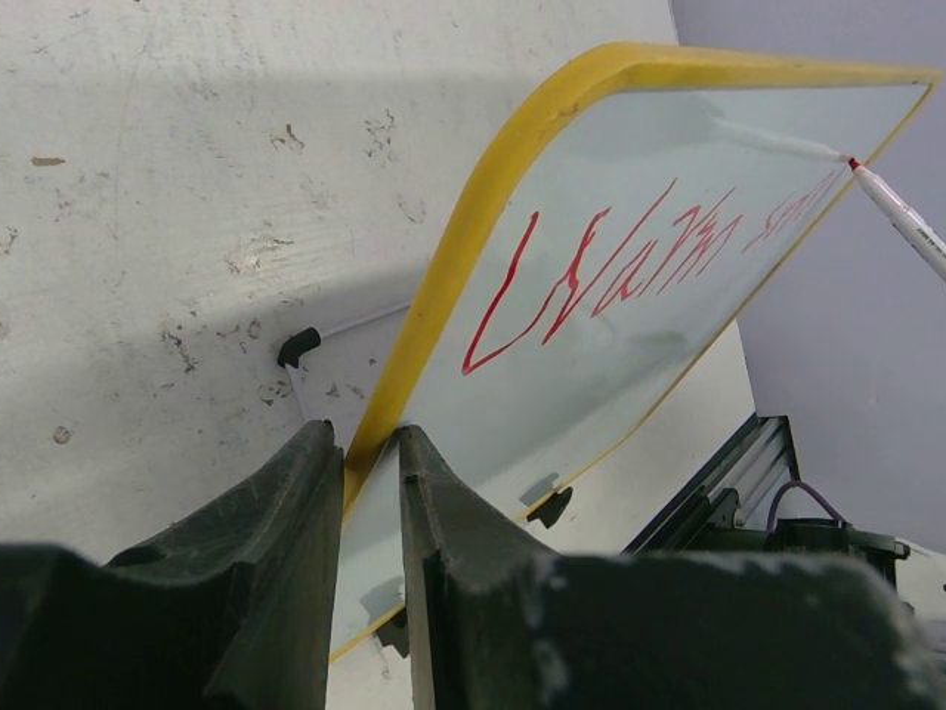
With respect to the camera, is the whiteboard near (637, 206) moved farther or closer when it's brought to the marker near (906, 221)?
Answer:
farther
Horizontally in the photo, is the path from the marker near (906, 221) to the whiteboard near (637, 206) to the right or to the left?
Answer:
left
